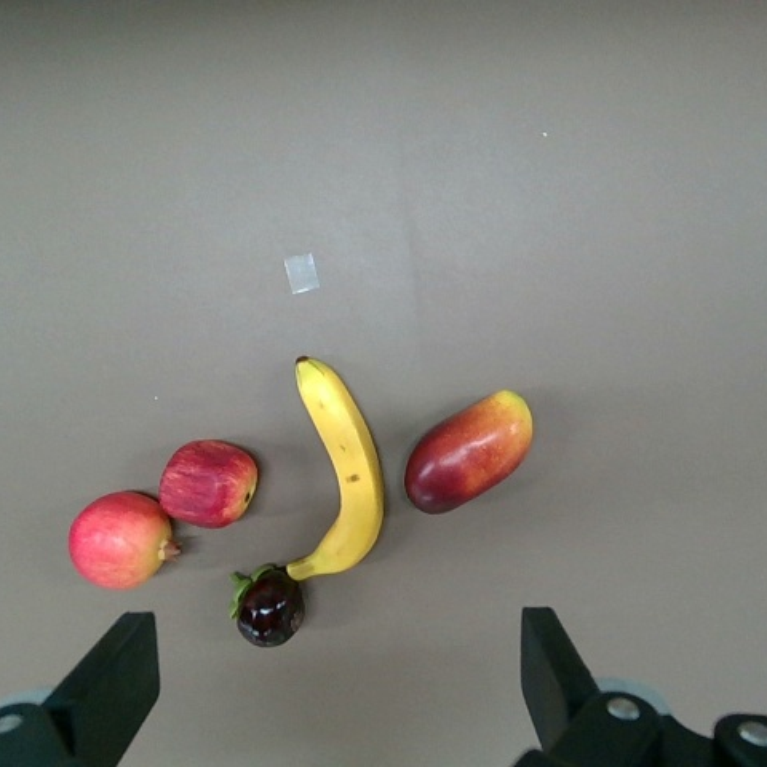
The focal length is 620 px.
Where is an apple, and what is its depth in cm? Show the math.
Position in the image: (210, 484)
Edge pixels: (165, 469), (251, 497)
Size in the image = √((251 - 165)² + (497 - 469)²) = 90 px
Actual size ≈ 7.1 cm
Depth = focal length × actual size / size in the image = 620 × 7.1 / 90 = 48.9 cm
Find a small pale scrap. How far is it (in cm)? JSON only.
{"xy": [299, 272], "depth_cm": 52.2}
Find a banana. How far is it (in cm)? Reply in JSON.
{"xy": [347, 470], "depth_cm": 50.5}
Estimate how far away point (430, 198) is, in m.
0.51
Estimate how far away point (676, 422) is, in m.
0.54
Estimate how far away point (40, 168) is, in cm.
51.2
